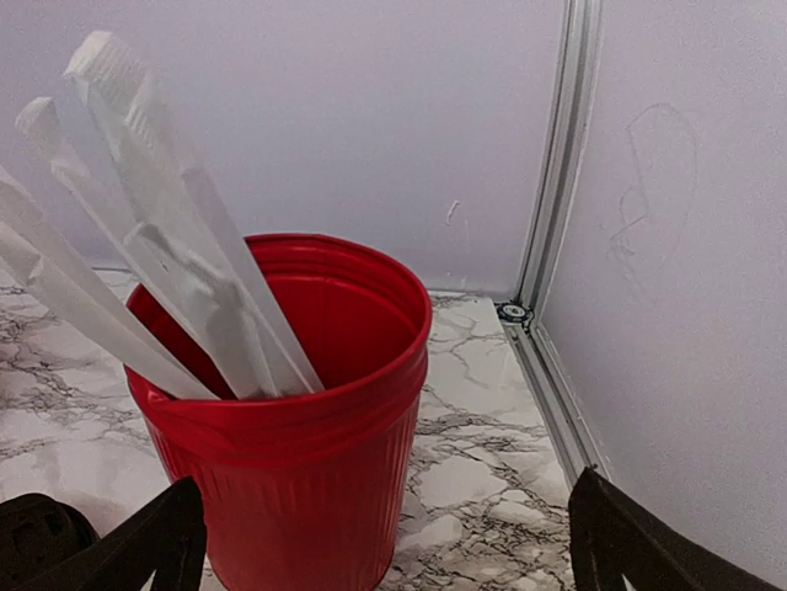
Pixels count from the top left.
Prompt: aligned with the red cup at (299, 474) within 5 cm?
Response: yes

